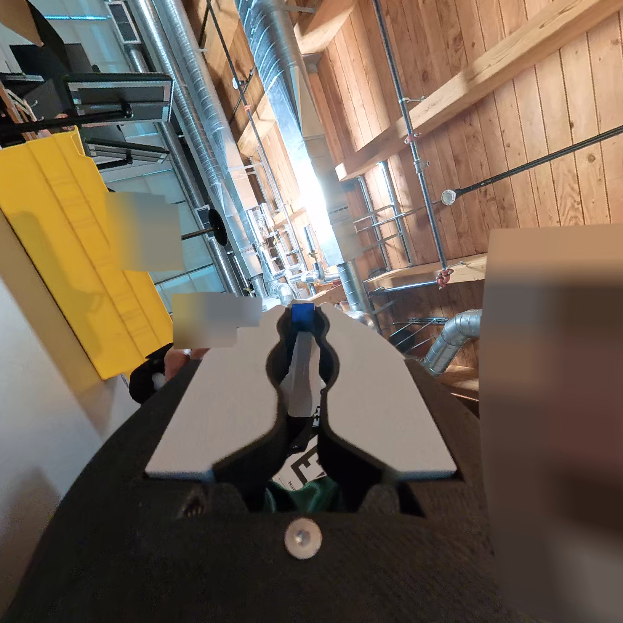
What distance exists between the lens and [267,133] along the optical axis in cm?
466.3

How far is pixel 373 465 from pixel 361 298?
125.21 inches

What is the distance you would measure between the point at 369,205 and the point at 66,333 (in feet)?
11.69

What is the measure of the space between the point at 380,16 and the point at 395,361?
9.372 ft

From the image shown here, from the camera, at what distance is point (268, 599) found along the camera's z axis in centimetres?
4.1

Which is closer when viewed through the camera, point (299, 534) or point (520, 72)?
point (299, 534)

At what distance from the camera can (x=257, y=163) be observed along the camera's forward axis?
5147mm

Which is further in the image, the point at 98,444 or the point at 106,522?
the point at 98,444

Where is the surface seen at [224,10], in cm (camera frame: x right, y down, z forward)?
(-108.7, -374.3, 406.9)

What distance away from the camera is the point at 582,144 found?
193.2cm

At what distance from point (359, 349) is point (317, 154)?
10.235ft

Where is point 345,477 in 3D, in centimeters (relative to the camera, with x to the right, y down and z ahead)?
(0.8, 4.0, 7.0)

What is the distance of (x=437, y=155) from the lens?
2.76 meters

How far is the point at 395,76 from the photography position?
219.7 centimetres

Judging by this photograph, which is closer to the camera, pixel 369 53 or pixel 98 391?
pixel 98 391

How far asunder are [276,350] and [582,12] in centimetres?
243.1

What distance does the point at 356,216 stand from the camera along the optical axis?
3717 millimetres

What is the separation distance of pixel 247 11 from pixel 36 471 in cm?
363.7

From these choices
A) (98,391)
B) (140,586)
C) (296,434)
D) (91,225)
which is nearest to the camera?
(140,586)

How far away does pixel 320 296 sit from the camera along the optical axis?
3.51 m

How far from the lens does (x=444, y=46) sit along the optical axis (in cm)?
242.8

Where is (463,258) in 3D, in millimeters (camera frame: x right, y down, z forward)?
(1411, -482, 2906)

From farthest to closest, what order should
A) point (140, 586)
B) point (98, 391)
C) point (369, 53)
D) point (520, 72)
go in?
point (369, 53), point (520, 72), point (98, 391), point (140, 586)
